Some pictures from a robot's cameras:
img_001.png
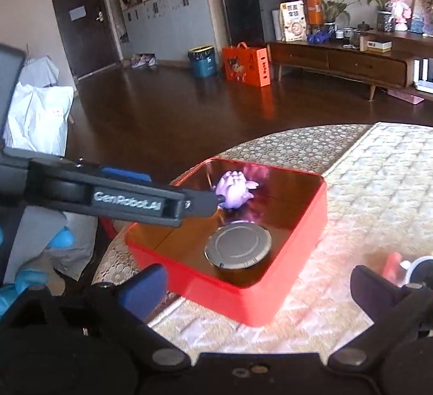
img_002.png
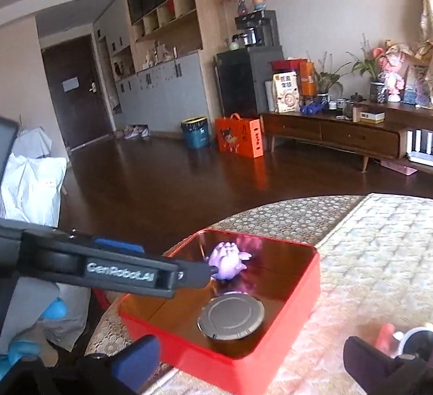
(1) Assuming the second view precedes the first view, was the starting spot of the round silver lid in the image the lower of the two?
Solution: yes
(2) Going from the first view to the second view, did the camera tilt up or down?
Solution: up
